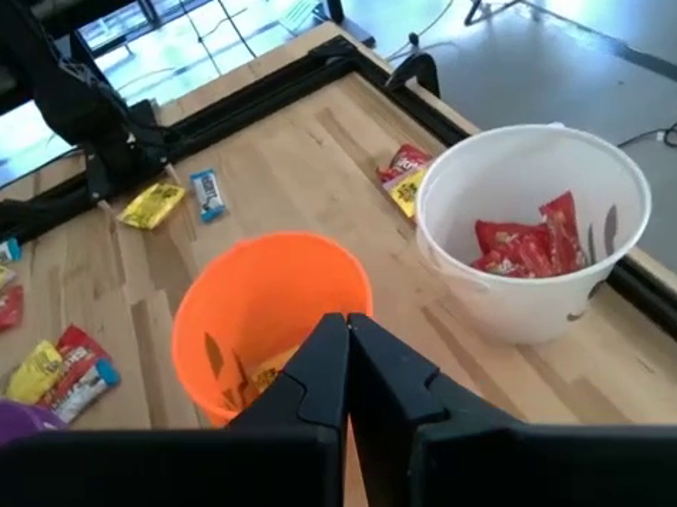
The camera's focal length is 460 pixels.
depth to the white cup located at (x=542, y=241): 39.3 centimetres
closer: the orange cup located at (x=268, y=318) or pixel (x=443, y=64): The orange cup located at (x=268, y=318)
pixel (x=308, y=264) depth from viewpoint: 36.9 centimetres
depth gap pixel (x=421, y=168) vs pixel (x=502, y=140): 13.8 centimetres
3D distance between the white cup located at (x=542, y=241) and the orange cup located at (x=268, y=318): 23.9 centimetres
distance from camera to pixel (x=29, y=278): 58.3 centimetres
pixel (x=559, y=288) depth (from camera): 29.1 centimetres
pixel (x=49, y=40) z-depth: 50.7 centimetres
